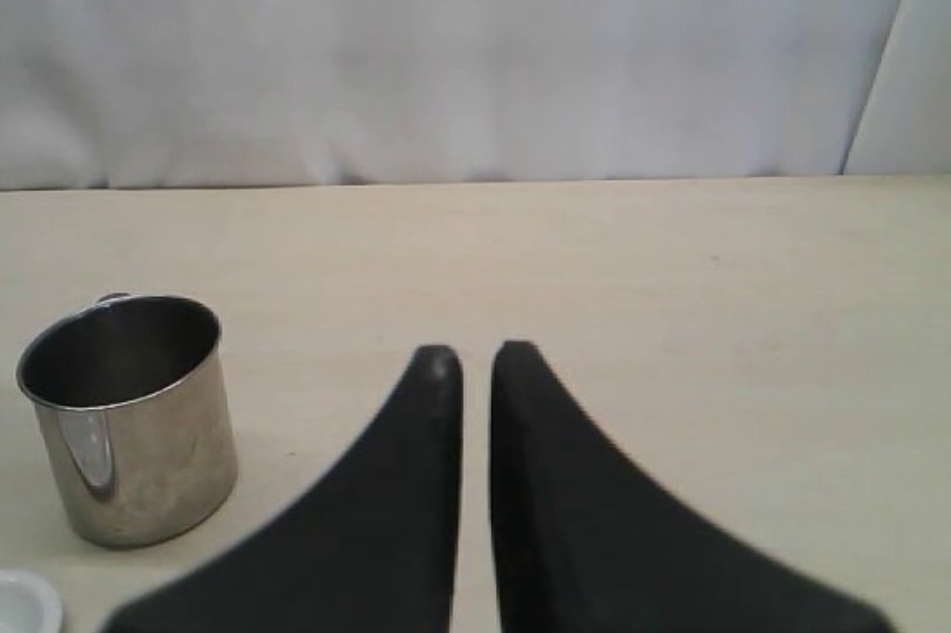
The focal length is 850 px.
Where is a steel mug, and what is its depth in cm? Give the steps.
Location: (120, 378)
Endpoints: (99, 301), (185, 532)
Size in pixels = sqrt((185 - 99)**2 + (532 - 301)**2) = 246 px
Actual size ~ 11.4 cm
Depth = focal length * actual size / size in pixels = 850 * 11.4 / 246 = 39.4 cm
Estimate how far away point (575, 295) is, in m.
0.563
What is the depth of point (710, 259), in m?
0.606
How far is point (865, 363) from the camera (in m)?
0.495
